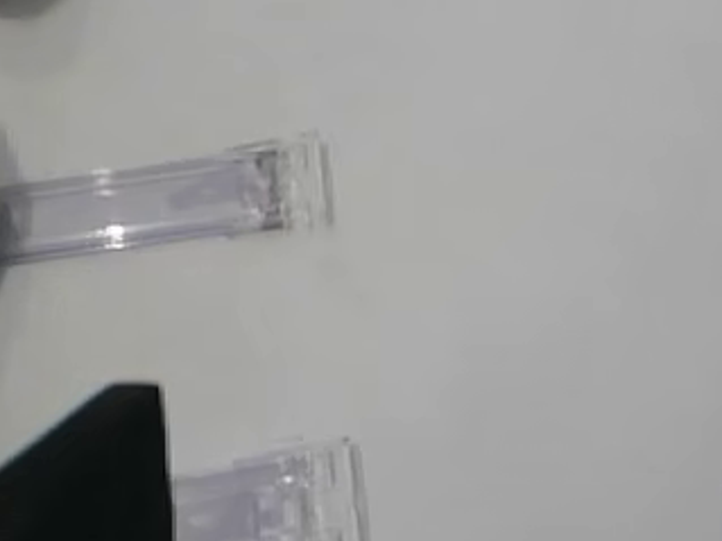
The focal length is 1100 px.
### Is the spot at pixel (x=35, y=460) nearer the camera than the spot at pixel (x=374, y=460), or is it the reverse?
the spot at pixel (x=35, y=460)

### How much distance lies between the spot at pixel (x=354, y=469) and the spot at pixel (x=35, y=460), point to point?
0.250 meters

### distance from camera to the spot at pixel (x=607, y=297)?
0.372 meters

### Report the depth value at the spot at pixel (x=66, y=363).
0.379 meters

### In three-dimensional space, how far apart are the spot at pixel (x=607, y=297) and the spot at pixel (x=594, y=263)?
0.014 meters

